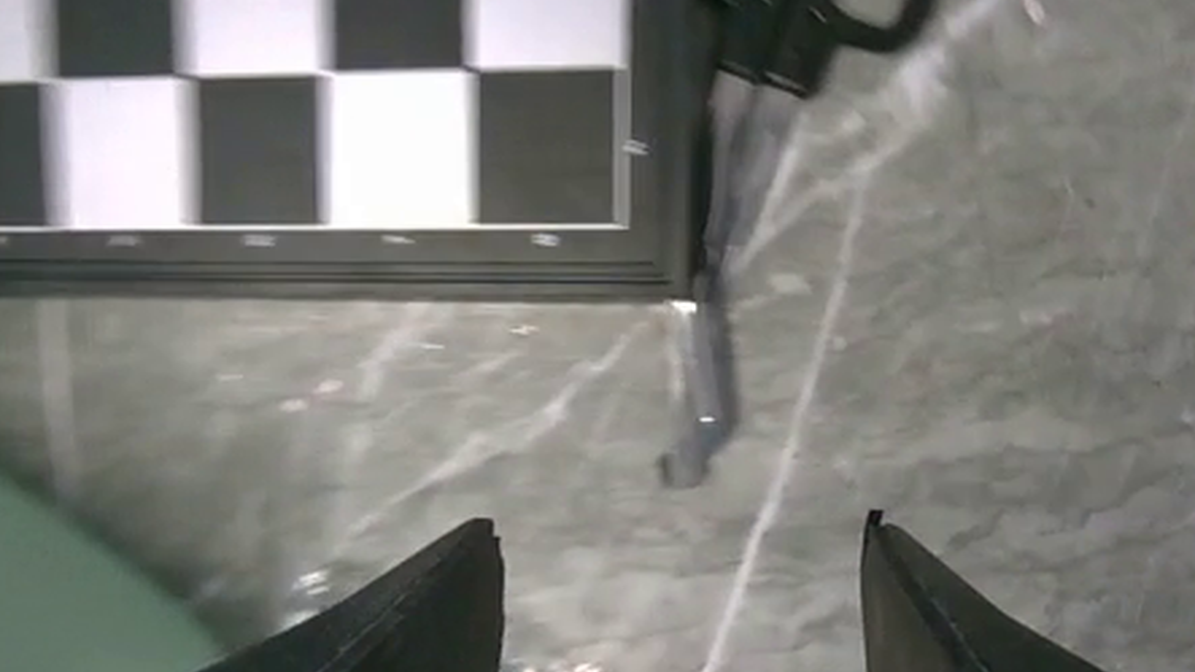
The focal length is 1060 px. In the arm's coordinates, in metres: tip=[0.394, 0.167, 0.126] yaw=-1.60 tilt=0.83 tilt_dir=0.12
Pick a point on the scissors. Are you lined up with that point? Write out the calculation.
Scissors: pixel (783, 22)
Spot straight below the gripper: (776, 465)
Offset right in the image ≈ 0.002 m
Offset up in the image ≈ 0.105 m
Image right, in the arm's axes = (cos(yaw), sin(yaw)) = (cos(-1.60), sin(-1.60)) = (-0.029, -1.000)
Image up, in the arm's axes = (-sin(yaw), cos(yaw)) = (1.000, -0.029)
Move = offset right × image right + offset up × image up = 0.002 × (-0.029, -1.000) + 0.105 × (1.000, -0.029) = (0.105, -0.005) m
Target = tip + move = (0.394, 0.167) + (0.105, -0.005) = (0.499, 0.162) m
Distance to move = √(0.105² + (-0.005)²) = 0.105 m
Lined up (within 0.02 m)? 0.105 ≥ 0.02, so no
